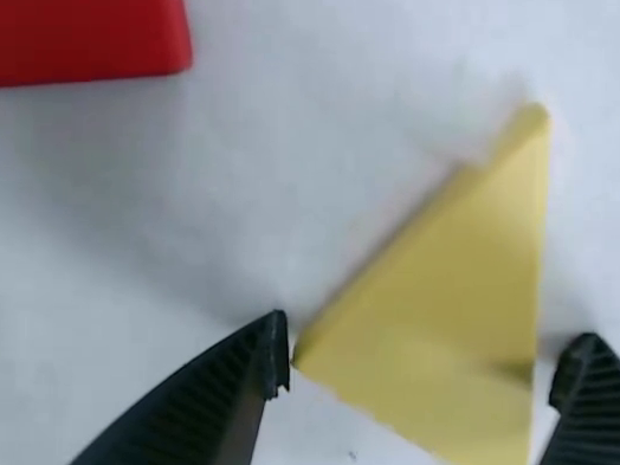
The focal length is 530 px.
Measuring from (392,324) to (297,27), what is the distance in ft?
0.23

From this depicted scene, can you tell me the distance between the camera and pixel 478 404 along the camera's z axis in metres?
0.14

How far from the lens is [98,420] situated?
158 millimetres

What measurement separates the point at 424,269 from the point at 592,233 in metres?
0.03

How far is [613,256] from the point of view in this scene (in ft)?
0.36

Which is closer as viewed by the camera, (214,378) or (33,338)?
(214,378)

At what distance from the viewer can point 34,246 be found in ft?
0.42

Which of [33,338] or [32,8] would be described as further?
[33,338]

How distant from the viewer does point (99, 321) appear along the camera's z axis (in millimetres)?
137

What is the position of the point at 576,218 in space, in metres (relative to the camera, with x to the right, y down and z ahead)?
(0.053, -0.003, 0.107)

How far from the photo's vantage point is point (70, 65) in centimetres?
9.6

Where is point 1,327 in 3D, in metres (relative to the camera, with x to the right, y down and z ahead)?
(-0.083, 0.026, 0.144)

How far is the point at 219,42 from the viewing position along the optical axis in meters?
0.10

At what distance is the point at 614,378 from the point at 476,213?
0.133 ft

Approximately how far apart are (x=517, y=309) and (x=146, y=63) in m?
0.09

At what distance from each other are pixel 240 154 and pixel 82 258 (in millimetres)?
49

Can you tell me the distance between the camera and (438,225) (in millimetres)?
112

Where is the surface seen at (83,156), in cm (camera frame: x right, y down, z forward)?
(-4.7, -1.6, 11.3)

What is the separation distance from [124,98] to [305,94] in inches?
1.40

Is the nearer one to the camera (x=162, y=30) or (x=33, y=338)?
(x=162, y=30)

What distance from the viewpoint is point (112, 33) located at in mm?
91
